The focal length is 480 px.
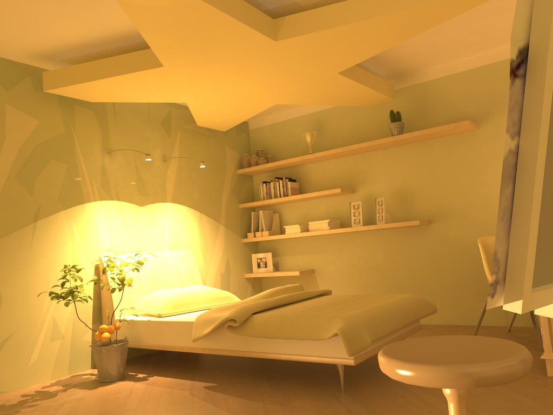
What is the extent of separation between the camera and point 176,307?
370cm

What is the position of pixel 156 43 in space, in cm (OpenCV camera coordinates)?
(-75, -102, 297)

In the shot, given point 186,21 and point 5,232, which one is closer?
point 186,21

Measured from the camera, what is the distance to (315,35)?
3.05 meters

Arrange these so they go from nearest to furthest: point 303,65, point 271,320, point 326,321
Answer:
point 326,321 < point 271,320 < point 303,65

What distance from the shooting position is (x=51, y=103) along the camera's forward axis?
3.81m

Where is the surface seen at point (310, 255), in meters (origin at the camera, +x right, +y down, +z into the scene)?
(0.37, 0.54, 5.30)

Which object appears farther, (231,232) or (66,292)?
(231,232)

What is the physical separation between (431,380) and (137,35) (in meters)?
3.13

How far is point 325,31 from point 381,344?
195cm

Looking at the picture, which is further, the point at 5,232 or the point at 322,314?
the point at 5,232

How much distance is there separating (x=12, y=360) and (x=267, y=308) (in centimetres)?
184

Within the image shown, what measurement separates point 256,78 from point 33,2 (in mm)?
1569

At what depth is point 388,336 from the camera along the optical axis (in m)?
2.95

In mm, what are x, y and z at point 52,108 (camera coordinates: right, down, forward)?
(-1786, -784, 3811)

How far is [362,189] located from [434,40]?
5.34ft

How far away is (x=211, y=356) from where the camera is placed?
3.89m

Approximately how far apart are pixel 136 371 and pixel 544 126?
3.62m

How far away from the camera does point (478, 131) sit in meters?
4.29

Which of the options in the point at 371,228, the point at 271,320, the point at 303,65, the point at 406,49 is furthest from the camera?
the point at 371,228

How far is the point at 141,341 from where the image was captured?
359cm

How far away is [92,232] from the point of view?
13.0ft

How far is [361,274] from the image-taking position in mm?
4939
